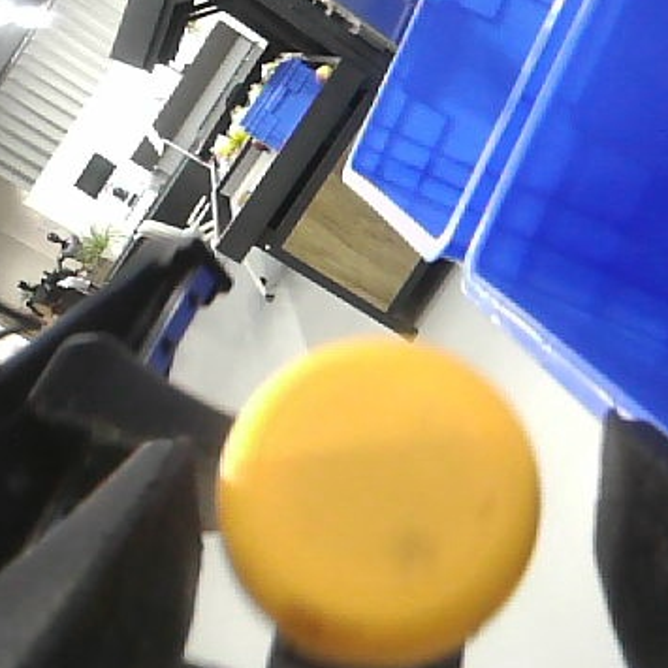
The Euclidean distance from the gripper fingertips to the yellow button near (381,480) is 12 millimetres.
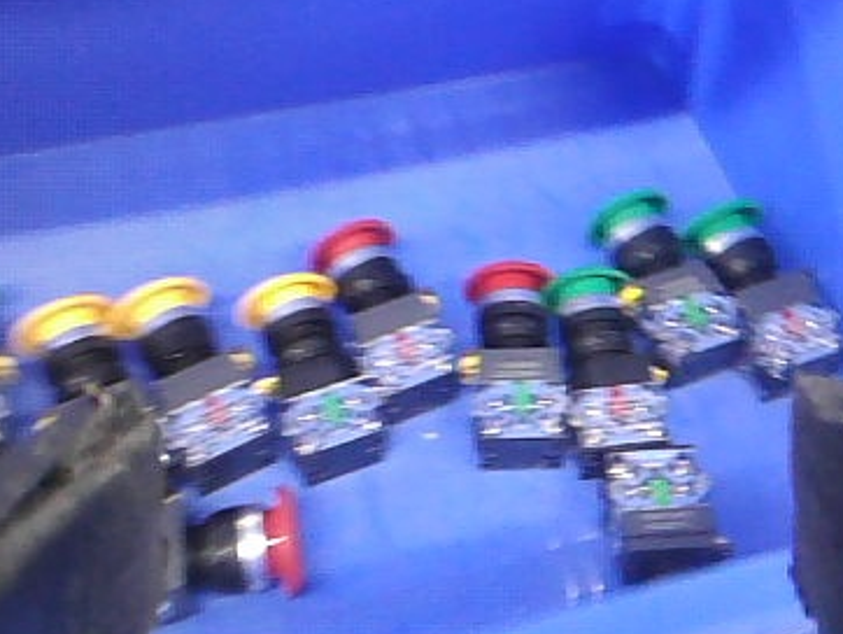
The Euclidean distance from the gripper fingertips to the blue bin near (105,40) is 396 millimetres.
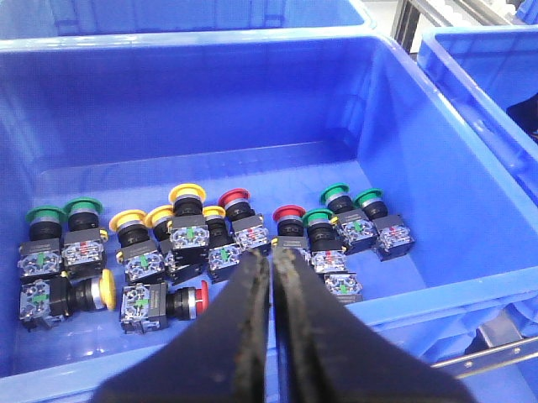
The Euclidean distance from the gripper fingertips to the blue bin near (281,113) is 422 millimetres.
